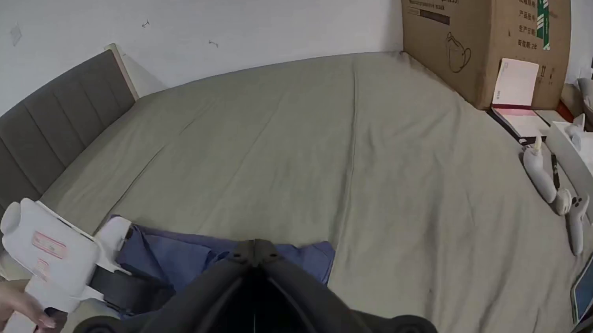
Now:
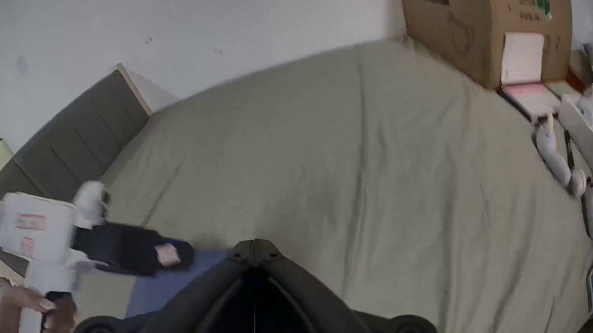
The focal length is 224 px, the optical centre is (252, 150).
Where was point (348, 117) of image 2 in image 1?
[338, 118]
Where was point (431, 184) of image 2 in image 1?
[417, 188]
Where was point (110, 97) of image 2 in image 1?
[98, 76]
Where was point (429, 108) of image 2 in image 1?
[418, 118]
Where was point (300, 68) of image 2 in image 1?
[293, 70]
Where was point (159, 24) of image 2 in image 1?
[159, 9]
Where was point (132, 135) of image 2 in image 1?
[116, 117]
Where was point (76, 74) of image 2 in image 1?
[69, 50]
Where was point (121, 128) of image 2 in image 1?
[106, 109]
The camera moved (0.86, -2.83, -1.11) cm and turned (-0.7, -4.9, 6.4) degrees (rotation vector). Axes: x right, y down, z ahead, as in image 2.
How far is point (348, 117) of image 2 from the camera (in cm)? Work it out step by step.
Same point in image 1: (338, 118)
Lens distortion: too large to triangulate
Estimated depth ≈ 50.7 cm
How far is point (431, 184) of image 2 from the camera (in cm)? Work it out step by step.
Same point in image 1: (417, 188)
Lens distortion: too large to triangulate
Estimated depth ≈ 29.0 cm
